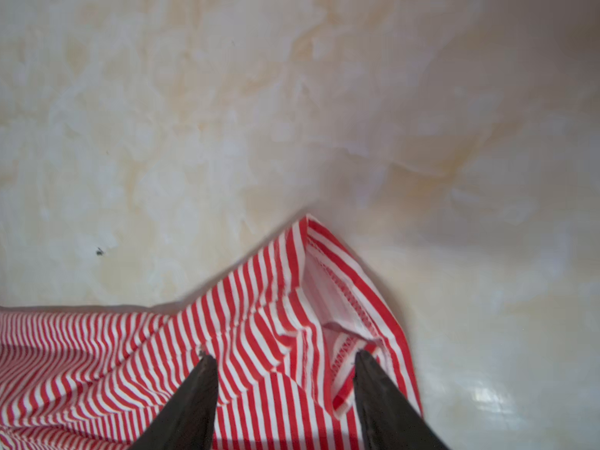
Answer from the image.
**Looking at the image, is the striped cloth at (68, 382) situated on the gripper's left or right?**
left

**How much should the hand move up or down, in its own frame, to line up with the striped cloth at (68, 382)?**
down by 5.4 in

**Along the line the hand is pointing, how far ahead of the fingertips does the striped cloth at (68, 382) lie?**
3.3 in

